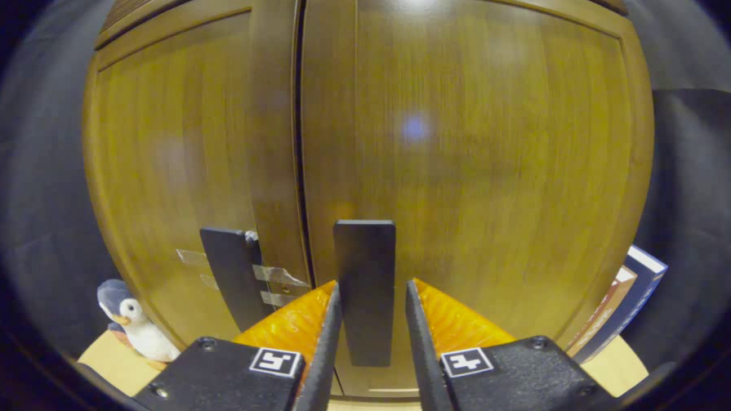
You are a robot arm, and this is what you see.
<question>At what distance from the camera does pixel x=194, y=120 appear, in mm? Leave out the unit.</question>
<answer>142</answer>
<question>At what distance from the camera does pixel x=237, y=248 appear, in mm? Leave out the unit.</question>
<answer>130</answer>
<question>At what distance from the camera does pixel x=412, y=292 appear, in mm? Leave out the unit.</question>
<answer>137</answer>
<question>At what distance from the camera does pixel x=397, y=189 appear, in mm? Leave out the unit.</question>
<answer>150</answer>
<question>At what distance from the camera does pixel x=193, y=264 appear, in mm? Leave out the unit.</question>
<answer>188</answer>
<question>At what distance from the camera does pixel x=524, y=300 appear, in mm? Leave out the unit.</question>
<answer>180</answer>
